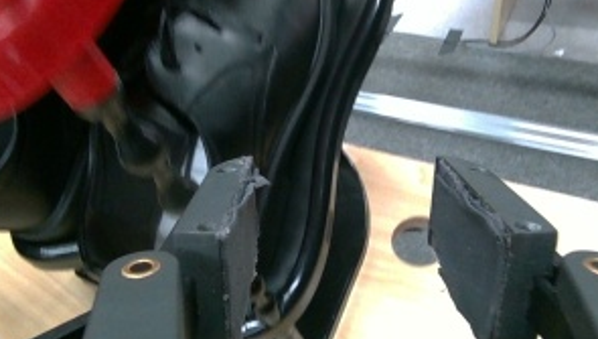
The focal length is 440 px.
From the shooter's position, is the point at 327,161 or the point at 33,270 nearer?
the point at 327,161

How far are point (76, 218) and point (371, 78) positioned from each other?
4.331 ft

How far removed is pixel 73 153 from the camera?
1.036ft

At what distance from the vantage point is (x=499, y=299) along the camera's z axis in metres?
0.074

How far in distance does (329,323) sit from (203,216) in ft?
0.982

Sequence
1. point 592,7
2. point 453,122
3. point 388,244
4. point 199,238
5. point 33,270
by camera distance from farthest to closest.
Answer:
point 592,7, point 453,122, point 33,270, point 388,244, point 199,238

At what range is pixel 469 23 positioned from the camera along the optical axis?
1594 mm

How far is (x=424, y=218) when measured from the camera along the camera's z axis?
404 millimetres

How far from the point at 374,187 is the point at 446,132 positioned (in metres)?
0.940

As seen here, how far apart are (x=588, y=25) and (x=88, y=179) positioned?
1.683 m

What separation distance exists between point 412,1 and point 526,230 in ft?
6.167

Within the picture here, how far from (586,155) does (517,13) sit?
0.680 meters

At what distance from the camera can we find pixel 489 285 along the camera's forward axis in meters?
0.076

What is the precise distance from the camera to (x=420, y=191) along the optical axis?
42.0 centimetres

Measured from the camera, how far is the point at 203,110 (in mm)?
247

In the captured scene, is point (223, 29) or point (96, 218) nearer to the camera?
point (223, 29)

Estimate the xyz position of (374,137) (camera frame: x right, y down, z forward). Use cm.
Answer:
(23.1, -9.9, 134.7)

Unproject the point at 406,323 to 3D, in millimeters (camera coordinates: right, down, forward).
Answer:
(85, 122, 347)

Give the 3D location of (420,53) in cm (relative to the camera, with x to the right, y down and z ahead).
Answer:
(43.3, -41.0, 155.1)

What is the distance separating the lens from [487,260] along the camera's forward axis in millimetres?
77

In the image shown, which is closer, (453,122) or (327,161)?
(327,161)

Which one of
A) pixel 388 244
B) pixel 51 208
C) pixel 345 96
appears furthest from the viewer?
pixel 388 244

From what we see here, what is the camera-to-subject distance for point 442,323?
34.0 cm
